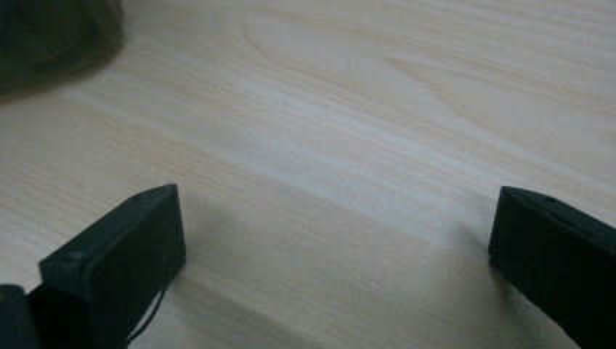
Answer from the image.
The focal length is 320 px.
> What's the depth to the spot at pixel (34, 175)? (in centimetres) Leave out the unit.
11.0
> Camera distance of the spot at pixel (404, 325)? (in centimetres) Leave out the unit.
8.8
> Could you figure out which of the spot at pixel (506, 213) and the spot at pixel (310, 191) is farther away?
spot at pixel (310, 191)
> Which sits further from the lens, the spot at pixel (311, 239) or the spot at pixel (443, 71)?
spot at pixel (443, 71)
